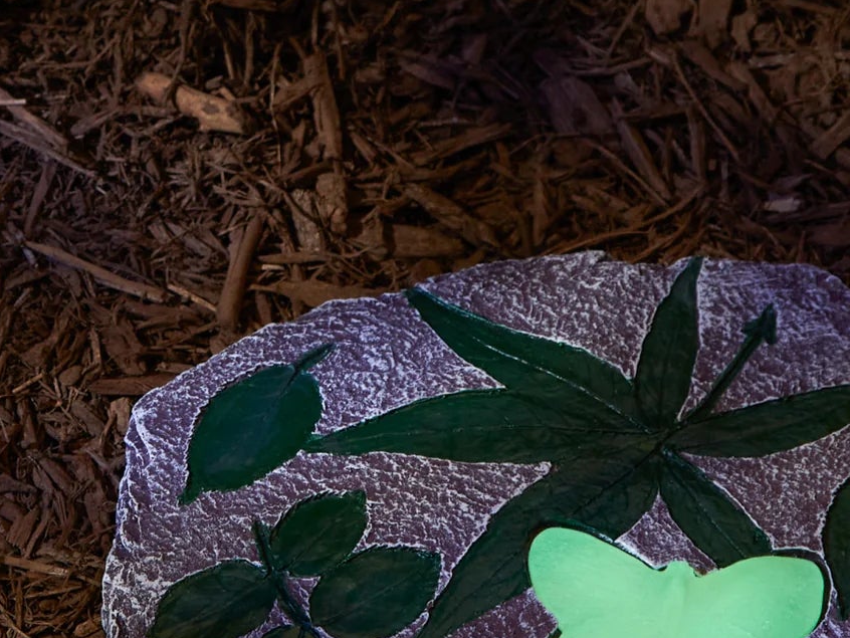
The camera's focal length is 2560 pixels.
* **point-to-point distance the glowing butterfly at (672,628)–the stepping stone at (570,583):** 4 centimetres
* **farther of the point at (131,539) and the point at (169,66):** the point at (169,66)
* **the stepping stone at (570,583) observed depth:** 84 centimetres
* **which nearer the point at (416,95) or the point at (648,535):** the point at (648,535)
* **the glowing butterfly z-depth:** 83 centimetres
